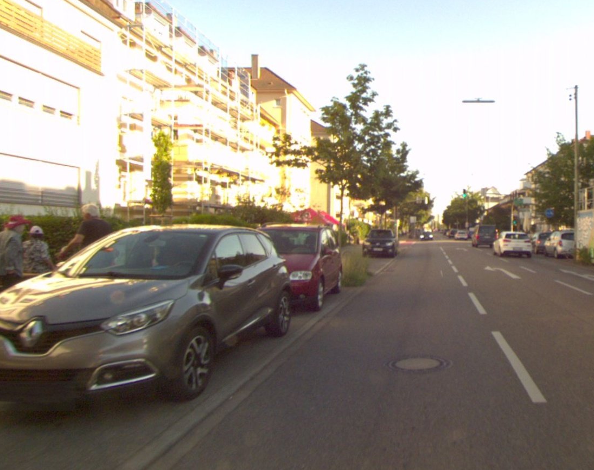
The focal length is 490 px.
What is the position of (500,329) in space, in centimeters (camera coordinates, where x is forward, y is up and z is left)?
(784, -162, -346)

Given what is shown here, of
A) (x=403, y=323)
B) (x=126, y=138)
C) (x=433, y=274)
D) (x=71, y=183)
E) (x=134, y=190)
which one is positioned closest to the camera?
(x=403, y=323)

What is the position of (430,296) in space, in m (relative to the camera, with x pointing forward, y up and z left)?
(12.28, -1.58, -3.48)

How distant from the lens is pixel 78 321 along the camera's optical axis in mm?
4488

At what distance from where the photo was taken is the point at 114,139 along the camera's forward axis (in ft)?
83.3

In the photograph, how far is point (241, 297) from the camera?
5.93 meters

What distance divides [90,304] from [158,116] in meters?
25.6

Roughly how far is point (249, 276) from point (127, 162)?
20.3 meters

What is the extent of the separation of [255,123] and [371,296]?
24361mm

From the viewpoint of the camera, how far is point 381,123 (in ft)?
47.5

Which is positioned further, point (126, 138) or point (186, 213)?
point (186, 213)

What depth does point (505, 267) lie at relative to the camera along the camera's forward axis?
21.0 metres

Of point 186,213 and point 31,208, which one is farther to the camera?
point 186,213

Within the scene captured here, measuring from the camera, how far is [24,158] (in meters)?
18.5

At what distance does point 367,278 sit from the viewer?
16.3 metres

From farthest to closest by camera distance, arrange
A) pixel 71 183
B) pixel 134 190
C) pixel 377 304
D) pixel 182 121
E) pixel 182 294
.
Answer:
1. pixel 182 121
2. pixel 134 190
3. pixel 71 183
4. pixel 377 304
5. pixel 182 294

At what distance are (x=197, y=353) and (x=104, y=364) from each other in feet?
2.90

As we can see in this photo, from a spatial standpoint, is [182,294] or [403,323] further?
[403,323]

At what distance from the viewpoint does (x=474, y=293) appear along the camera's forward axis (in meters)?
12.6

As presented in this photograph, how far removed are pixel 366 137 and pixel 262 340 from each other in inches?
347

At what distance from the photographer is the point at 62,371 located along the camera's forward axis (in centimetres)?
413

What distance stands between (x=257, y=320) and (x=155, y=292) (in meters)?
1.74

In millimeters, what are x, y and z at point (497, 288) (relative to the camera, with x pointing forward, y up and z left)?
(13349, -1565, -5799)
